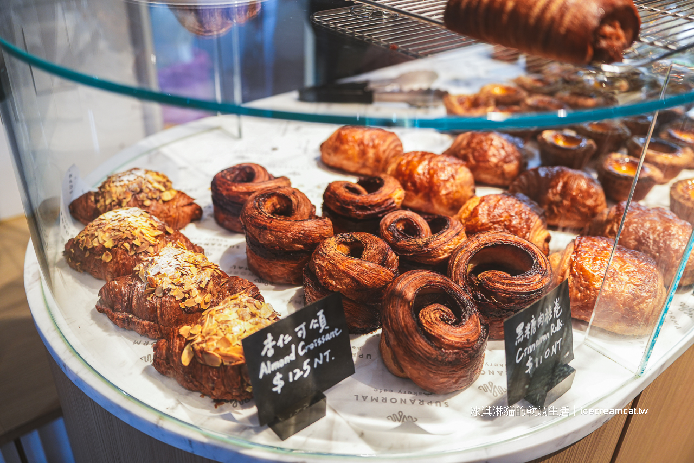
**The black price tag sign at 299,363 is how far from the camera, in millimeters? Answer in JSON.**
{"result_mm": 515}

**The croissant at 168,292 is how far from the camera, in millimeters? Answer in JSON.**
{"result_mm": 584}

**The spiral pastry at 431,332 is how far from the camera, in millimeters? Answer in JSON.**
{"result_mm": 530}

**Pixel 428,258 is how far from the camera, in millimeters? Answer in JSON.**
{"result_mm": 641}

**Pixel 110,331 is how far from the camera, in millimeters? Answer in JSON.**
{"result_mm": 596}

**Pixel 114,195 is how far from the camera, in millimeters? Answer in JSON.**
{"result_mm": 720}

